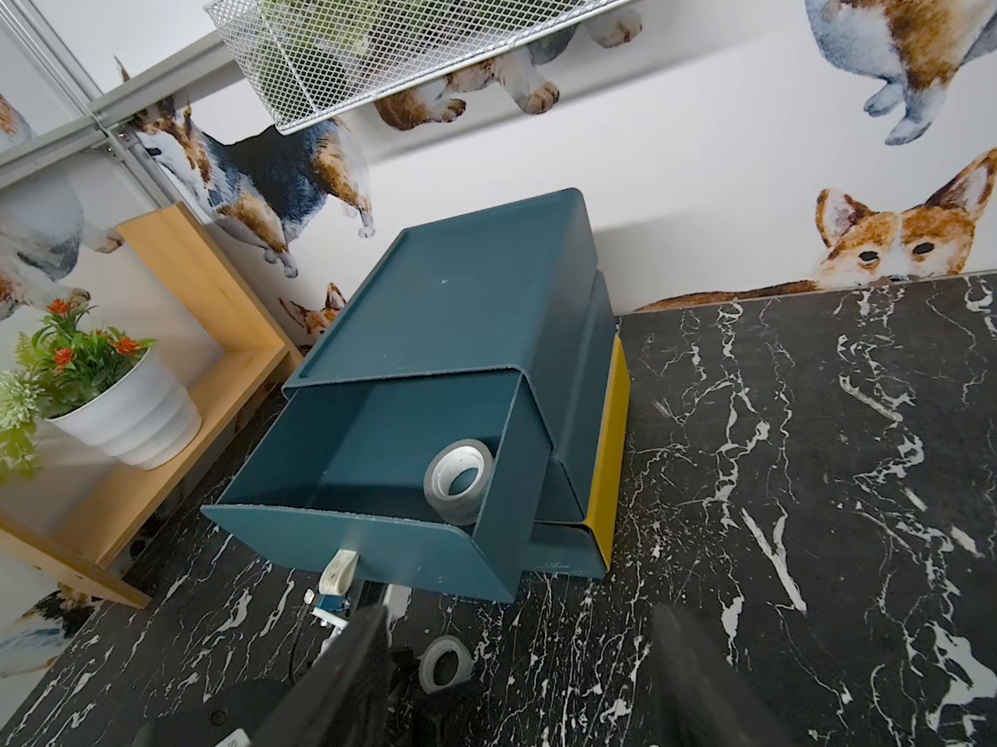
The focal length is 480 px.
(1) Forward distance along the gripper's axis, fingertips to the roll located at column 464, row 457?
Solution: 0.194 meters
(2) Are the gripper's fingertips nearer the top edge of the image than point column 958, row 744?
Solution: yes
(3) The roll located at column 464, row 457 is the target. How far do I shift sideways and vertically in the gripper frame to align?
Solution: 0.041 meters left, 0.109 meters down
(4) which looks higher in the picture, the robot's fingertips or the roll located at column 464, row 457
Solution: the roll located at column 464, row 457
